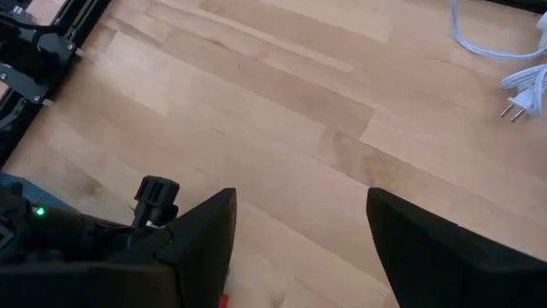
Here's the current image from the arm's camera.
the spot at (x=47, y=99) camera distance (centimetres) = 54.4
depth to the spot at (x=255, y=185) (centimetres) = 41.7
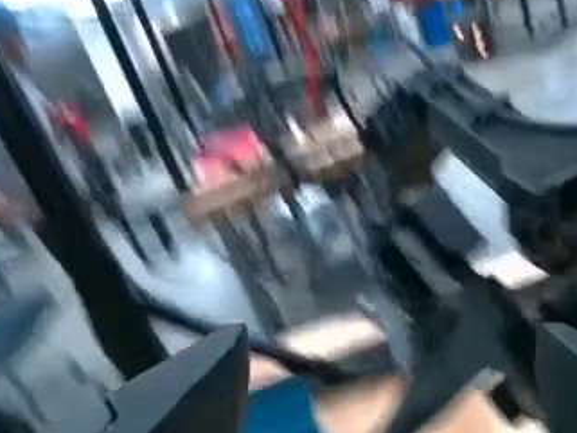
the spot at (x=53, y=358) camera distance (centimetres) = 289.9
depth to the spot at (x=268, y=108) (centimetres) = 286.8
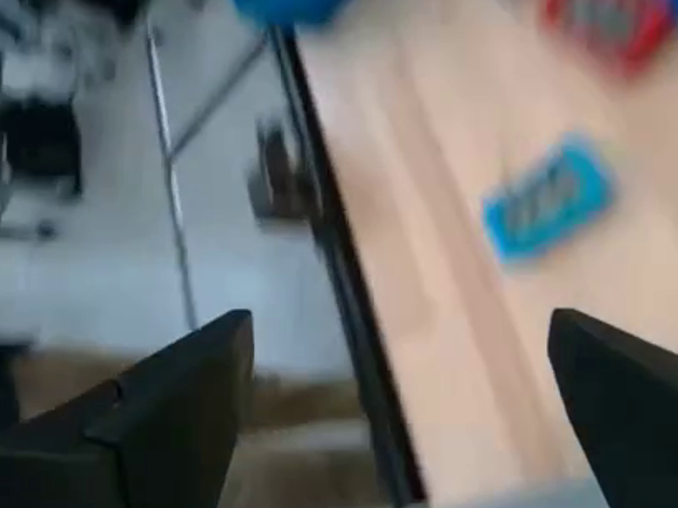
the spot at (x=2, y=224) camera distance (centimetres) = 354.5
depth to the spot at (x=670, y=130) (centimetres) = 24.0
